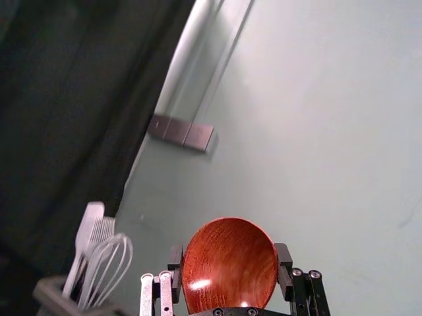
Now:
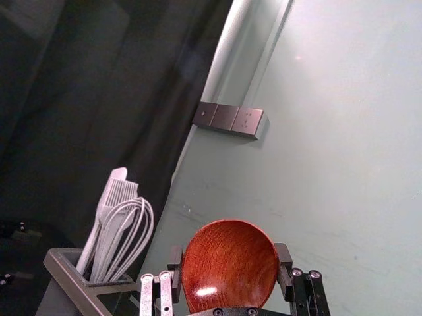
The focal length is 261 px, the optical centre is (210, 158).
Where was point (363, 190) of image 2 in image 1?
[293, 203]
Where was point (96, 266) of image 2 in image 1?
[85, 295]
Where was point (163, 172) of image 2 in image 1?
[116, 180]
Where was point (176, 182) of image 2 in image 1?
[129, 188]
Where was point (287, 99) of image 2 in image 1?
[235, 118]
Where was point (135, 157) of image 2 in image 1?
[88, 165]
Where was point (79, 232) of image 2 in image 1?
[25, 242]
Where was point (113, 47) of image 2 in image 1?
[68, 56]
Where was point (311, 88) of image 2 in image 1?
[256, 111]
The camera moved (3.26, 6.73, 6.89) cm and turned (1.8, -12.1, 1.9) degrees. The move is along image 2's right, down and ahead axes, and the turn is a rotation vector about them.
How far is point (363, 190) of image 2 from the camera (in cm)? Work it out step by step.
Match in image 1: (293, 203)
Lens distortion: small
With the camera's turn undone = (293, 203) rotated by (-1.8, 12.1, -1.9) degrees = (362, 212)
Shift in y = 212 - 190 = 22 px
Pixels from centre = 212 - 158 = 54 px
Depth = (focal length * move down - pixels from centre * move ahead) / shift = (261 * 6.73 - 54 * 6.89) / 22 = (1756.53 - 372.06) / 22 = 1384.47 / 22 = 62.9 cm
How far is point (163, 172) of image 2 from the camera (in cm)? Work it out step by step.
Match in image 1: (116, 180)
Lens distortion: small
With the camera's turn undone = (116, 180) rotated by (-1.8, 12.1, -1.9) degrees = (175, 189)
Shift in y = 189 - 172 = 17 px
Pixels from centre = 189 - 158 = 31 px
Depth = (focal length * move down - pixels from centre * move ahead) / shift = (261 * 6.73 - 31 * 6.89) / 17 = (1756.53 - 213.59) / 17 = 1542.94 / 17 = 90.8 cm
